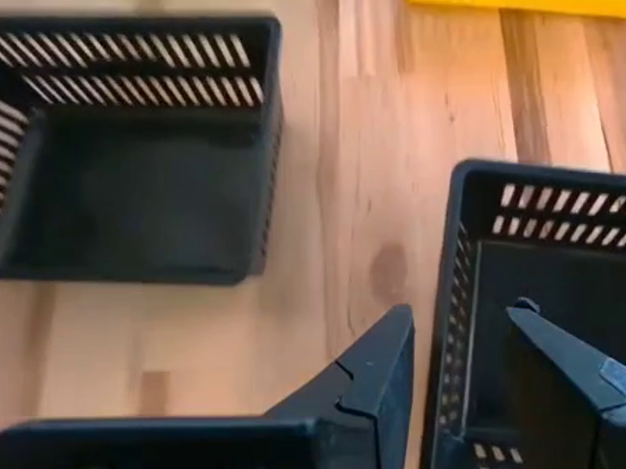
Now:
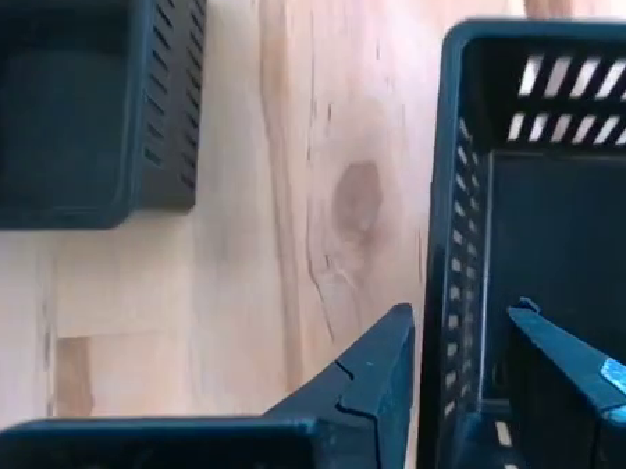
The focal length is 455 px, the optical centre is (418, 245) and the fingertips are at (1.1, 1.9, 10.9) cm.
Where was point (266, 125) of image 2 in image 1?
[320, 212]
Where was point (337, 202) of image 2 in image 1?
[373, 272]
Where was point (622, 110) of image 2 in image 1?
[573, 220]
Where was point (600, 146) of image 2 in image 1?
[560, 242]
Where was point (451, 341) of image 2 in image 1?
[447, 372]
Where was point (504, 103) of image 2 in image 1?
[490, 210]
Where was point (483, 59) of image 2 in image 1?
[478, 183]
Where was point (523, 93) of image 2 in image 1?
[504, 204]
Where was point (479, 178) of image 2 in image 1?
[470, 259]
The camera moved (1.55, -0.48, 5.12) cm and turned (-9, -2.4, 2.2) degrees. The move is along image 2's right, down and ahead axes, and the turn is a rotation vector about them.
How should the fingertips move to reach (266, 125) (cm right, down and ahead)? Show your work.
In image 1: (320, 212)
Lens distortion: small
Without the rotation = (320, 212) rotated by (9, 2.4, -2.2) degrees = (335, 143)
Shift in x = 335 - 266 = 69 px
Pixels from centre = 335 - 418 = -83 px
Depth = (focal length * move right - pixels from centre * move ahead) / shift = (455 * 1.55 - (-83) * 5.12) / 69 = (705.25 - (-424.96)) / 69 = 1130.21 / 69 = 16.4 cm
Right of the camera = (x - centre x) * depth / focal length = (266 - 418) * 16.4 / 455 = -5.5 cm
Down from the camera = (y - centre y) * depth / focal length = (125 - 245) * 16.4 / 455 = -4.3 cm
From the fingertips = (right, down, depth) - fingertips = (-5.5, -4.3, 16.4) - (1.1, 1.9, 10.9) = (-6.6, -6.2, 5.5) cm
Between the fingers? no
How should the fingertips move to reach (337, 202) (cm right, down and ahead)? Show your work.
In image 1: (373, 272)
Lens distortion: small
Without the rotation = (373, 272) rotated by (9, 2.4, -2.2) degrees = (392, 202)
Shift in x = 392 - 337 = 55 px
Pixels from centre = 392 - 418 = -26 px
Depth = (focal length * move right - pixels from centre * move ahead) / shift = (455 * 1.55 - (-26) * 5.12) / 55 = (705.25 - (-133.12)) / 55 = 838.37 / 55 = 15.2 cm
Right of the camera = (x - centre x) * depth / focal length = (337 - 418) * 15.2 / 455 = -2.7 cm
Down from the camera = (y - centre y) * depth / focal length = (202 - 245) * 15.2 / 455 = -1.4 cm
From the fingertips = (right, down, depth) - fingertips = (-2.7, -1.4, 15.2) - (1.1, 1.9, 10.9) = (-3.8, -3.3, 4.3) cm
Between the fingers? no
